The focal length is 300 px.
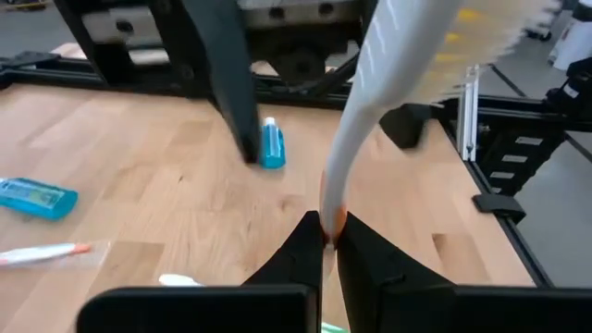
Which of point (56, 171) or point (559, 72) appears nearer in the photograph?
point (56, 171)

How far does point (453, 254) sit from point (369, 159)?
0.549 ft

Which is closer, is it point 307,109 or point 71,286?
point 71,286

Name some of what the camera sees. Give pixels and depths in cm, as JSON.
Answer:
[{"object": "white toothbrush", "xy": [370, 120], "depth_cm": 7.1}]

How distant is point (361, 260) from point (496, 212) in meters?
0.379

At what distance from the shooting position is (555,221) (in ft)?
5.162

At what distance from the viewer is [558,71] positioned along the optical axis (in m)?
3.007

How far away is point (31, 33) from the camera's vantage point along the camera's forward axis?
2728 millimetres

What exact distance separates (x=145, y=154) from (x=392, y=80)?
402 millimetres

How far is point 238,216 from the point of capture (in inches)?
13.13

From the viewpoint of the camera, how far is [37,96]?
18.77 inches

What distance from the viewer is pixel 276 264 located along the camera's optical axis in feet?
0.219

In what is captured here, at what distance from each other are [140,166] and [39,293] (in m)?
0.170

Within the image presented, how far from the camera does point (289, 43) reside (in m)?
0.129

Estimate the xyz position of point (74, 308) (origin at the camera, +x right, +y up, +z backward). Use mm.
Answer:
(-188, -117, -248)

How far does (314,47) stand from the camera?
0.131m

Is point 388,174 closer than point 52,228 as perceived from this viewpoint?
No

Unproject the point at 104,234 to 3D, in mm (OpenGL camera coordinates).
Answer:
(-198, -66, -302)
